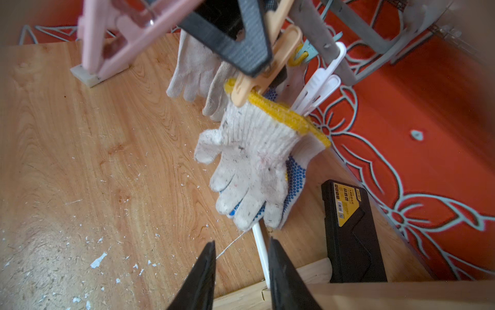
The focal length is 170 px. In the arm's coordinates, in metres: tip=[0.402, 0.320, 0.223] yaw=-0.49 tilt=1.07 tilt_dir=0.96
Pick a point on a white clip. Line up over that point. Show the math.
White clip: pixel (323, 82)
Going straight down, the gripper lands at: (212, 266)
Offset right in the picture: about 0.067 m
Offset up in the picture: about 0.123 m
Picture right, in the arm's axes = (cos(yaw), sin(yaw)) = (cos(-0.49), sin(-0.49)) = (0.882, -0.471)
Picture up, in the arm's axes = (-sin(yaw), cos(yaw)) = (0.471, 0.882)
Move = offset right * picture right + offset up * picture up = 0.067 * (0.882, -0.471) + 0.123 * (0.471, 0.882) = (0.117, 0.077) m
New position = tip + move = (0.402, 0.320) + (0.117, 0.077) = (0.519, 0.397) m
Distance to move = sqrt(0.117^2 + 0.077^2) = 0.140 m
Lined up before moving (within 0.02 m)? 0.140 >= 0.02, so no
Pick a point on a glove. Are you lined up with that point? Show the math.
Glove: pixel (258, 133)
Going straight down, the gripper lands at: (212, 266)
Offset right in the picture: about 0.007 m
Offset up in the picture: about 0.064 m
Picture right, in the arm's axes = (cos(yaw), sin(yaw)) = (cos(-0.49), sin(-0.49)) = (0.882, -0.471)
Picture up, in the arm's axes = (-sin(yaw), cos(yaw)) = (0.471, 0.882)
Move = offset right * picture right + offset up * picture up = 0.007 * (0.882, -0.471) + 0.064 * (0.471, 0.882) = (0.036, 0.053) m
New position = tip + move = (0.402, 0.320) + (0.036, 0.053) = (0.438, 0.373) m
Distance to move = sqrt(0.036^2 + 0.053^2) = 0.064 m
Lined up (within 0.02 m)? 0.064 >= 0.02, so no
